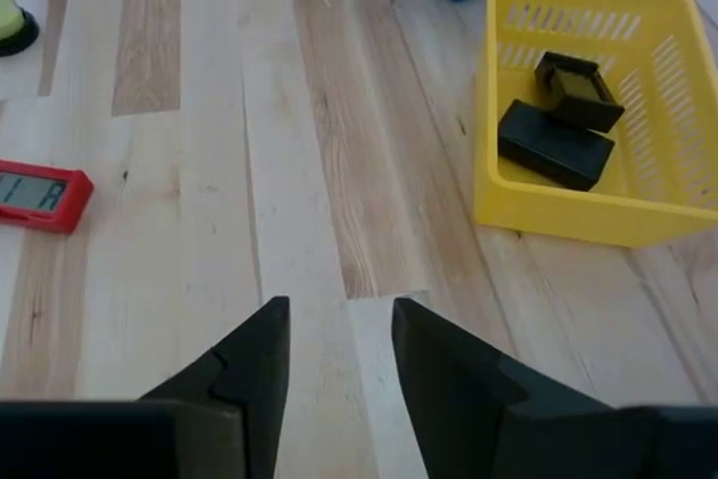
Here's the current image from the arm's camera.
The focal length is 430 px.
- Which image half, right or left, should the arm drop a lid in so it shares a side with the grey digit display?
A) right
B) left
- B
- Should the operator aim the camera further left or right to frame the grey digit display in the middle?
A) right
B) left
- B
